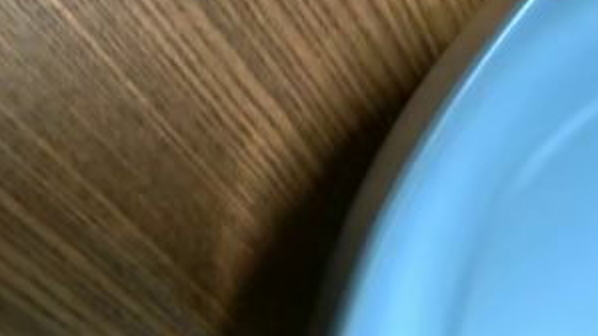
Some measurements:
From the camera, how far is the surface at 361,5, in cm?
12.6 centimeters

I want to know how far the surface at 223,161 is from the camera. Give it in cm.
11.6 centimeters

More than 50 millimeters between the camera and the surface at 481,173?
Yep

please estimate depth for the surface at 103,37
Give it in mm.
103 millimeters

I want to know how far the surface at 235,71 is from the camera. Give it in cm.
11.5 centimeters

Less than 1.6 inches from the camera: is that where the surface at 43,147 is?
Nope

